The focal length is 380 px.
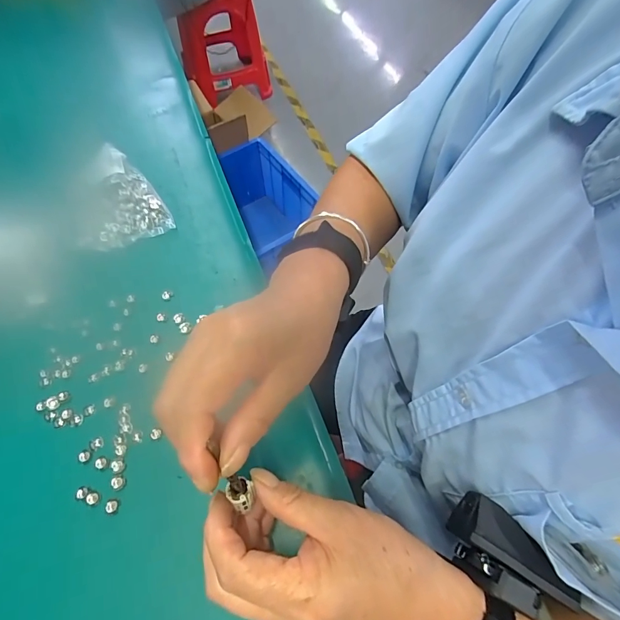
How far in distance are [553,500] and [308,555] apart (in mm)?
129

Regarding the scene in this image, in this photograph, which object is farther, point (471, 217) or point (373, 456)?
point (373, 456)

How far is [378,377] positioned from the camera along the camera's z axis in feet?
1.43

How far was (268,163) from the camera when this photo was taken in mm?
1267

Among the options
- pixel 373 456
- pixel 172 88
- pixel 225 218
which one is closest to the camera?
pixel 225 218

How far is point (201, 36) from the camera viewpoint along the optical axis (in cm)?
164.2

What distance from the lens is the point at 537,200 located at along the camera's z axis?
0.20 meters

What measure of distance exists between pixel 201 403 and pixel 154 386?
0.535 ft

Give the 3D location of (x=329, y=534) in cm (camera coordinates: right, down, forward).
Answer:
(1.0, 11.9, 20.1)

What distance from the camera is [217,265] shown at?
367mm

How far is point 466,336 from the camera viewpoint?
0.805 ft

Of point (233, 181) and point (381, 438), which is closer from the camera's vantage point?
point (381, 438)

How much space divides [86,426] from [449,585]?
274mm

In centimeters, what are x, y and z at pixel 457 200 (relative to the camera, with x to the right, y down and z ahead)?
(9.4, -7.0, 24.3)

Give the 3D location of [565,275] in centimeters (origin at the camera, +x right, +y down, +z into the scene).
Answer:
(12.4, -1.7, 18.5)

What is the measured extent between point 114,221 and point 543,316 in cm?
38.1

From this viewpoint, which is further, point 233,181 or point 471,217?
point 233,181

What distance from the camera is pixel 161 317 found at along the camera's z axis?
34.1 centimetres

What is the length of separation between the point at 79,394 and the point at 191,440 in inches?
7.72

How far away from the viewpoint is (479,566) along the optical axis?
8.34 inches

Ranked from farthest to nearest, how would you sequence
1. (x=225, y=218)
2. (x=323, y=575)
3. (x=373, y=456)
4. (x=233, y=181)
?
(x=233, y=181)
(x=373, y=456)
(x=225, y=218)
(x=323, y=575)

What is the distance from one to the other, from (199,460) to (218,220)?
0.28 metres

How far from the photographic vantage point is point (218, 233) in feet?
1.26
